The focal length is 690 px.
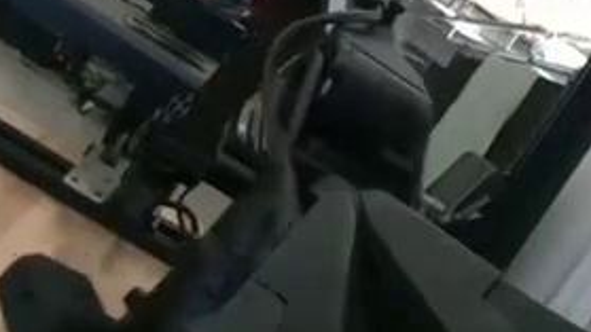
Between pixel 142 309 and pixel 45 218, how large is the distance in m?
0.425

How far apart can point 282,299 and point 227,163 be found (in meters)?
0.694

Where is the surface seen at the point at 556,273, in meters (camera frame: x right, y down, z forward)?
(1.360, 0.557, 3.645)

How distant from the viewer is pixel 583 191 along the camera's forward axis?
3.664 meters

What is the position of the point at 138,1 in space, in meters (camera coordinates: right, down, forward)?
(-0.325, -0.343, 1.396)

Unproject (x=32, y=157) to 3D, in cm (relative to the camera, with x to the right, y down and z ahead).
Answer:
(-30.3, -1.1, 79.1)

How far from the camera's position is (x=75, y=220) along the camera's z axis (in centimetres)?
74.9

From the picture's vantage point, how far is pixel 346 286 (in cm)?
7.5

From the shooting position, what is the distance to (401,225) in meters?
0.092

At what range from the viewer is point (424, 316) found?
71 millimetres

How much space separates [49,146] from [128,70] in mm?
282

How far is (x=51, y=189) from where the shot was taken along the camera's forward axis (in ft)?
2.519

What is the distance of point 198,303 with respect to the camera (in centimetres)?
32.6

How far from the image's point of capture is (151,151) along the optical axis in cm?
76.9

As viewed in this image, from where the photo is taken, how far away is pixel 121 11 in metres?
1.201
